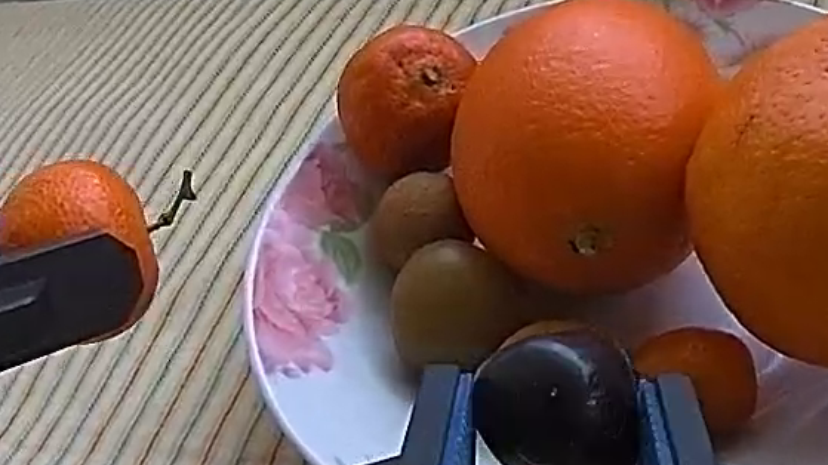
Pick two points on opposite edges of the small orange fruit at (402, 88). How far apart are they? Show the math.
True span: about 3.9 cm
Opposite edges: (378, 175), (420, 27)
Apparent span = sqrt((420 - 378)^2 + (175 - 27)^2) = 154 px
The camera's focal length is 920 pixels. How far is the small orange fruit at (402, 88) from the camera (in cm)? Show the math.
Depth = focal length * true span / apparent span = 920 * 3.9 / 154 = 23.3 cm
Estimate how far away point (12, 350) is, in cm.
13.0
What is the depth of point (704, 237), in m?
0.165
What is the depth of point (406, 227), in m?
0.218
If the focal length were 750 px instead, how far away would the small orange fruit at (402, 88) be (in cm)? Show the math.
Depth = focal length * true span / apparent span = 750 * 3.9 / 154 = 19.0 cm
